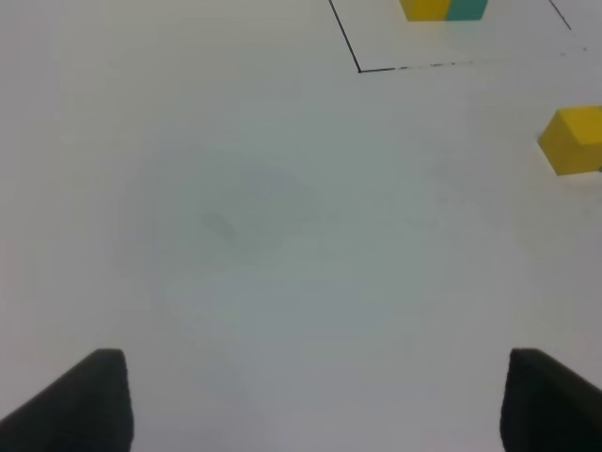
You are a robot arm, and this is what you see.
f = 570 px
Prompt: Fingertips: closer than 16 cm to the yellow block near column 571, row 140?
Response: nope

